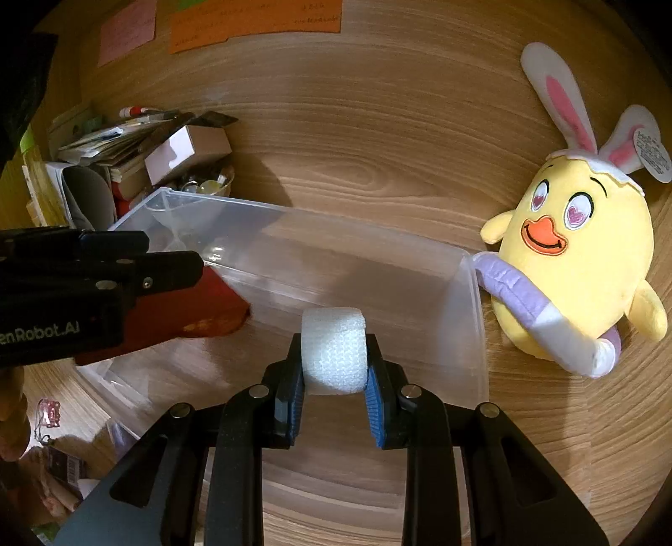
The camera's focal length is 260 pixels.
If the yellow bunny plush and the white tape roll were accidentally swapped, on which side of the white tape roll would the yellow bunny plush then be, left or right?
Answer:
left
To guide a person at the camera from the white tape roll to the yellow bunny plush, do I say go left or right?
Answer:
right
